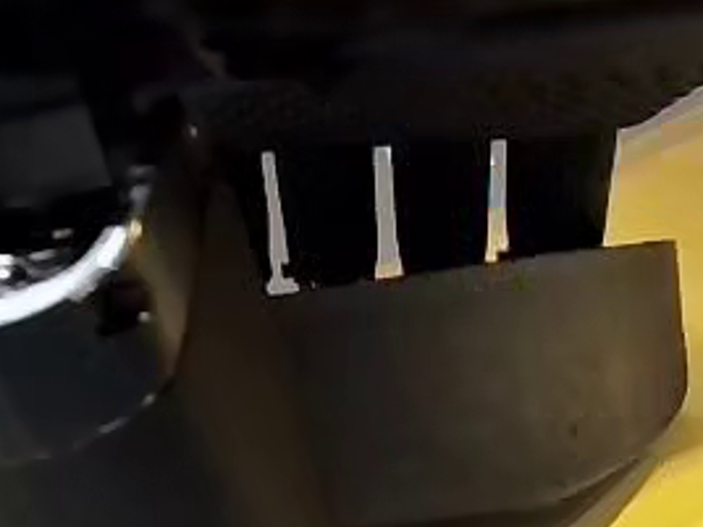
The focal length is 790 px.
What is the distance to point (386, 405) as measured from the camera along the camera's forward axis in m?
0.078

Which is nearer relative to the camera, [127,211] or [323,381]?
[127,211]

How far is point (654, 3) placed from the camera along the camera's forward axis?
57 millimetres

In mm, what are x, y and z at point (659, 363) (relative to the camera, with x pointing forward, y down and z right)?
(90, 12, 36)

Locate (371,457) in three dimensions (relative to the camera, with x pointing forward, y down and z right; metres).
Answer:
(0.078, 0.020, 0.002)

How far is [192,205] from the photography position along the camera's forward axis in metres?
0.059

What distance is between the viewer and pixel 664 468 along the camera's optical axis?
115 mm

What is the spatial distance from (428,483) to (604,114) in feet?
0.130

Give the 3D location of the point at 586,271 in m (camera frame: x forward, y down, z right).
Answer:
(0.085, 0.001, 0.025)

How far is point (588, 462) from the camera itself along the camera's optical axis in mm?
86

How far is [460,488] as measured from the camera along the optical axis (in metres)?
0.081

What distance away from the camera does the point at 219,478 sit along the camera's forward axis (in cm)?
5.9

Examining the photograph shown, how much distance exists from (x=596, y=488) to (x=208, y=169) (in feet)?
0.277

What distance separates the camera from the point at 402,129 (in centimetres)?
7.5

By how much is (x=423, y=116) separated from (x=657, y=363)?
0.138 ft

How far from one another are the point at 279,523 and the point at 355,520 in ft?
0.052

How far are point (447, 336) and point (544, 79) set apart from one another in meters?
0.027

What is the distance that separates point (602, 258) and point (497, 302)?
1.4cm

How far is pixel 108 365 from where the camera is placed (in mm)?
53

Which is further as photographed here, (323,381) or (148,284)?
(323,381)
